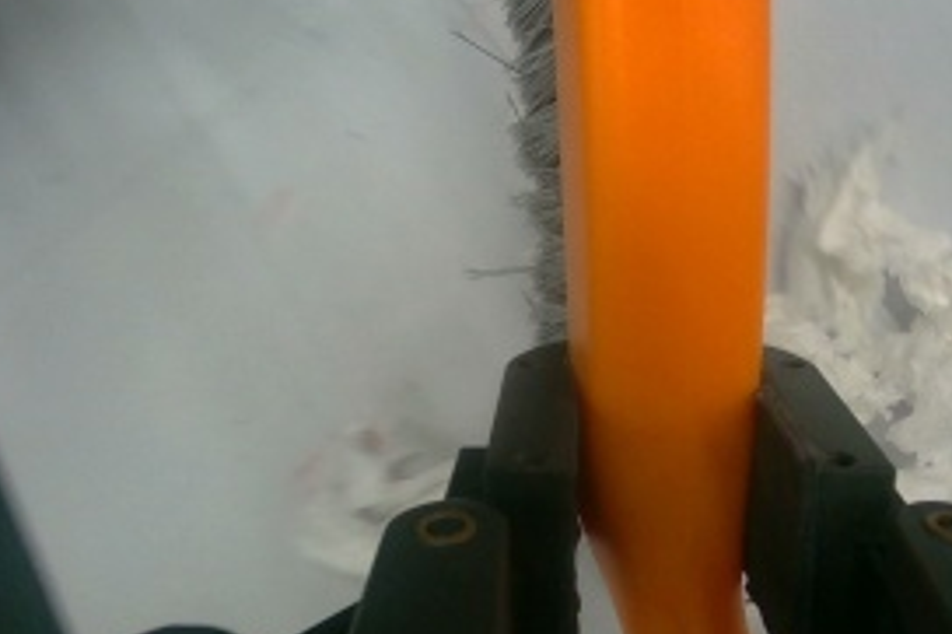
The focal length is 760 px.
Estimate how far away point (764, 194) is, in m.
0.087
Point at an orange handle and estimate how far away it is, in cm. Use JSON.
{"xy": [663, 5], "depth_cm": 7.9}
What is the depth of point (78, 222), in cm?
24.4
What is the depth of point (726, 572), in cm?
9.2
